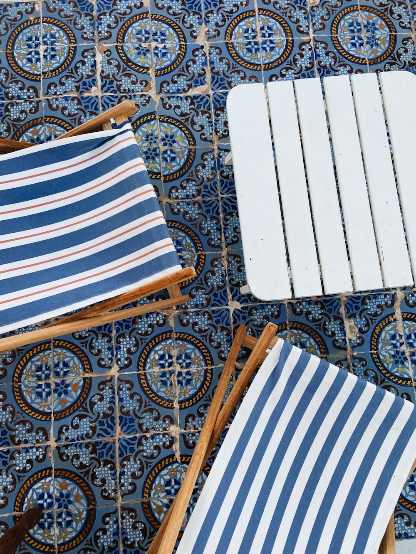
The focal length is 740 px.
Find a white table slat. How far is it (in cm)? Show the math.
Location: (257, 193)
Edges: (243, 85), (272, 299)
Size in pixels = sqrt((272 - 243)**2 + (299 - 85)**2) = 216 px
Physical size ~ 60.0 cm
Distance = focal length * physical size / size in pixels = 740 * 60.0 / 216 = 205.6 cm
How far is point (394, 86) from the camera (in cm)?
212.0
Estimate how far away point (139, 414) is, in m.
2.389
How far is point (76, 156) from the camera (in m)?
2.035
